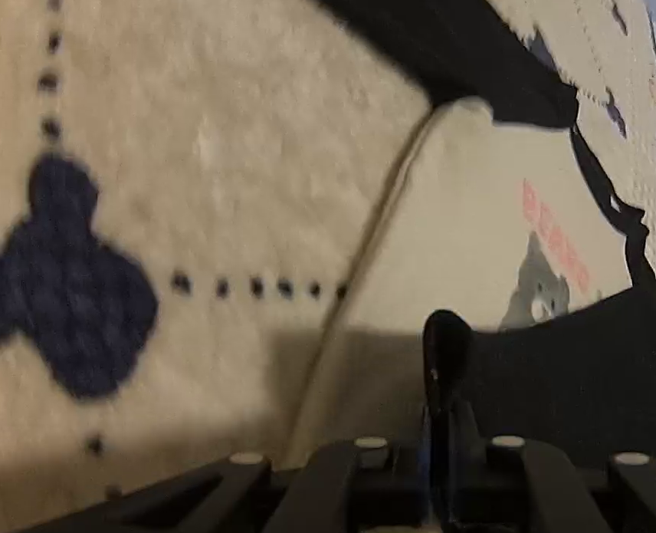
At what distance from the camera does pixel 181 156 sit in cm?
17.6

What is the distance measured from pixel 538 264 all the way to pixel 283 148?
19.6cm

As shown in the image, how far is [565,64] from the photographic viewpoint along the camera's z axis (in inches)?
19.60

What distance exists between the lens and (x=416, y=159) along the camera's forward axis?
0.25 m

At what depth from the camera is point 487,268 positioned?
0.29 metres

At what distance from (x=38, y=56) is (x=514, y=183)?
0.869 ft

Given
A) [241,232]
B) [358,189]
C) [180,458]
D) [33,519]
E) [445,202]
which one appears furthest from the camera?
[445,202]

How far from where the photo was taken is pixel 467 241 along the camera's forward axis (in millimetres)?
274

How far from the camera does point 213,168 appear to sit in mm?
184

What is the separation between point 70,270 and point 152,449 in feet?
0.17

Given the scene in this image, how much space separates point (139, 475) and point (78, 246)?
0.06 m

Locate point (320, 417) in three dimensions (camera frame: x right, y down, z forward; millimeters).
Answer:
(-3, 49, 183)

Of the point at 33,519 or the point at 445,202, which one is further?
the point at 445,202

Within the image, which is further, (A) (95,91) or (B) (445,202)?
(B) (445,202)

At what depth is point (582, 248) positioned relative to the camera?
1.295 feet

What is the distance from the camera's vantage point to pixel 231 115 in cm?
19.3

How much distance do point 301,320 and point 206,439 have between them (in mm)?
55

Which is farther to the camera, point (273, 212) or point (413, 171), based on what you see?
point (413, 171)

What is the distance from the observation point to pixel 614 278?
43.2 centimetres

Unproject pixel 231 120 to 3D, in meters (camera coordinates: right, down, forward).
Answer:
(-0.035, -0.050, 0.193)

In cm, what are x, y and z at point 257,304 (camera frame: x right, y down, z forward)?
(-2.3, 1.2, 18.5)

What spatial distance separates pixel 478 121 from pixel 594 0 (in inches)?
23.05

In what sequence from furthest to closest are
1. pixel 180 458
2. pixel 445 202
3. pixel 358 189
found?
pixel 445 202 > pixel 358 189 > pixel 180 458
